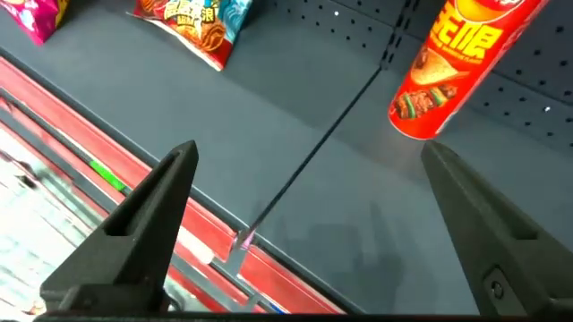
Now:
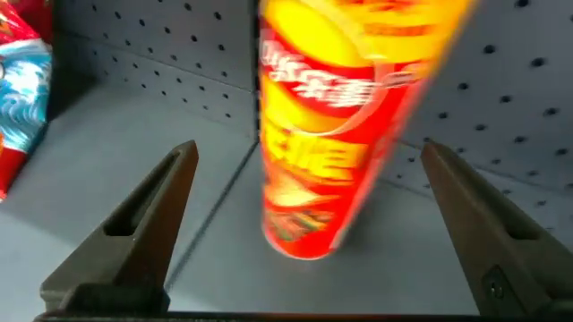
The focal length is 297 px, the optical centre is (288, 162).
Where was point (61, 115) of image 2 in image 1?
[246, 28]
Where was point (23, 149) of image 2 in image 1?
[232, 43]
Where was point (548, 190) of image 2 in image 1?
out of view
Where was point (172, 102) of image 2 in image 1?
[321, 31]
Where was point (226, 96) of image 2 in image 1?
[370, 28]
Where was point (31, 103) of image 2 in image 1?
[241, 13]
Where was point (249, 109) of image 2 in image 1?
[384, 41]
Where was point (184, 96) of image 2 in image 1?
[334, 27]
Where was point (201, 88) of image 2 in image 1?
[352, 21]
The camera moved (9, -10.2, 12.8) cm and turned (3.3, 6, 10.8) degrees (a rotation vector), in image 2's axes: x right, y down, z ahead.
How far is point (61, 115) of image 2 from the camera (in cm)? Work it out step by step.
Match in image 1: (246, 28)
Lens distortion: small
Without the rotation = (246, 28) rotated by (-3.3, -6, -10.8) degrees = (192, 58)
Parallax in x = 192 - 61 = 131 px
Pixels from centre = 192 - 288 = -96 px
Depth = (focal length * move right - pixels from centre * move ahead) / parallax = (297 * 9 - (-96) * 12.8) / 131 = (2673 - (-1228.8)) / 131 = 3901.8 / 131 = 29.8 cm
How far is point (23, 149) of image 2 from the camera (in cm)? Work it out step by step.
Match in image 1: (232, 43)
Lens distortion: small
Without the rotation = (232, 43) rotated by (-3.3, -6, -10.8) degrees = (181, 75)
Parallax in x = 181 - 23 = 158 px
Pixels from centre = 181 - 288 = -107 px
Depth = (focal length * move right - pixels from centre * move ahead) / parallax = (297 * 9 - (-107) * 12.8) / 158 = (2673 - (-1369.6)) / 158 = 4042.6 / 158 = 25.6 cm
